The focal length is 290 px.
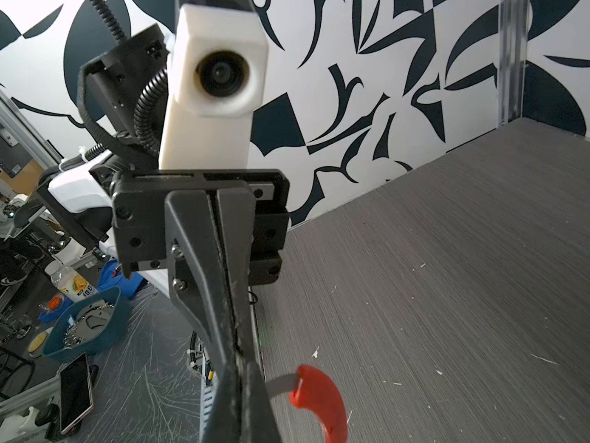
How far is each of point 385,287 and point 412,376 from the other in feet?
0.481

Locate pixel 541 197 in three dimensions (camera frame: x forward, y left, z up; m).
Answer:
(0.597, -0.423, 0.042)

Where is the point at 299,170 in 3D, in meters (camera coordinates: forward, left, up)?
(0.765, -0.004, 0.126)

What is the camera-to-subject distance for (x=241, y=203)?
0.452 feet

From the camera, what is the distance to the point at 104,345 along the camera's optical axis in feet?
2.199

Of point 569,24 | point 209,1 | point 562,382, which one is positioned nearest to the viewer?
point 209,1

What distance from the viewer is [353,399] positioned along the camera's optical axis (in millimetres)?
455

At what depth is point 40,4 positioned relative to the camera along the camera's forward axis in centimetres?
43.3

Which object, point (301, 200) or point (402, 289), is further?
point (301, 200)

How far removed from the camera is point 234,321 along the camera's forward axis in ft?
0.345

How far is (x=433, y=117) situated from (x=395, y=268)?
40.6 centimetres

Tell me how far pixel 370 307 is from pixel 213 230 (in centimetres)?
47.7

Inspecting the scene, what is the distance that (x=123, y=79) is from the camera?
160 millimetres

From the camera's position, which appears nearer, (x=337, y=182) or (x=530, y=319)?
(x=530, y=319)

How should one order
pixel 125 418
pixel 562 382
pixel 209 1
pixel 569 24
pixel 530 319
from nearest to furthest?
pixel 209 1
pixel 562 382
pixel 530 319
pixel 125 418
pixel 569 24

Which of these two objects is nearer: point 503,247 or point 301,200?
point 503,247

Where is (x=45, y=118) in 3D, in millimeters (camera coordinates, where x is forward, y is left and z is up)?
(527, 546, 213)

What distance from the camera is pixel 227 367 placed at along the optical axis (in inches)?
3.48

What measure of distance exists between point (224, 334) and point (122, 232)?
0.263ft

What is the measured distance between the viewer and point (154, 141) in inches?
7.03

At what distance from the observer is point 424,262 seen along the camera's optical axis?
1.894ft

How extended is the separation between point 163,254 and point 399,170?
785mm

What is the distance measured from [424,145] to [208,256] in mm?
817
